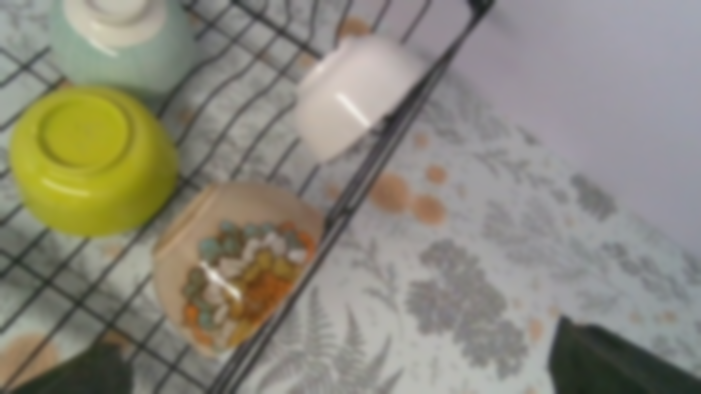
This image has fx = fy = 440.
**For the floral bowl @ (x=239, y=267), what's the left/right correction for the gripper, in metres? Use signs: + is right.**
-0.052

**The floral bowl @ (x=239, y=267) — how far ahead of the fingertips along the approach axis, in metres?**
0.119

